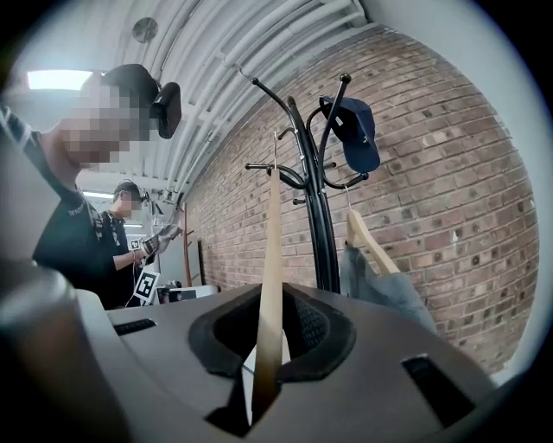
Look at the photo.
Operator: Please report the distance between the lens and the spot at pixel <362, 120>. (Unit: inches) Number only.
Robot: 9.9
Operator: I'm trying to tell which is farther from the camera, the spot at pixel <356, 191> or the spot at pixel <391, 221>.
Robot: spot at pixel <356, 191>
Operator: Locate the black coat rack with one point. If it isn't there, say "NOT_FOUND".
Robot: <322, 208>
